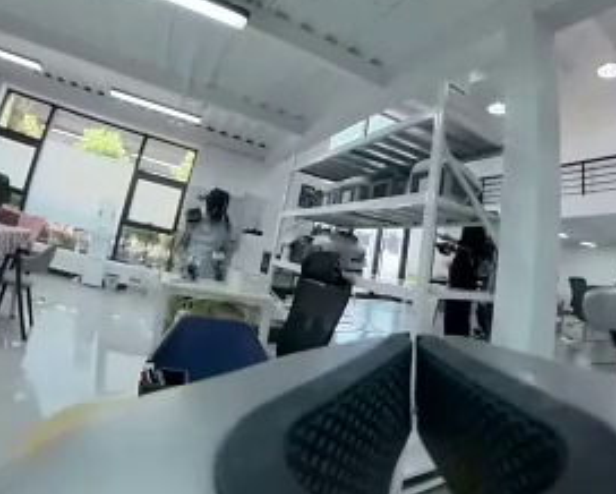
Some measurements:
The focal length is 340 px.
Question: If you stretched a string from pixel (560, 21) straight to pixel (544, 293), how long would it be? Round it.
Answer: 5 feet

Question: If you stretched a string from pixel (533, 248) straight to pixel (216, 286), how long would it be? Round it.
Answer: 7 feet

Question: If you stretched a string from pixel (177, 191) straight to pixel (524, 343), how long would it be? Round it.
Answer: 18 feet

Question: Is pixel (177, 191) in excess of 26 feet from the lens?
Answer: No

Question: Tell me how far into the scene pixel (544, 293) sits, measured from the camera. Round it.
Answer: 5 feet

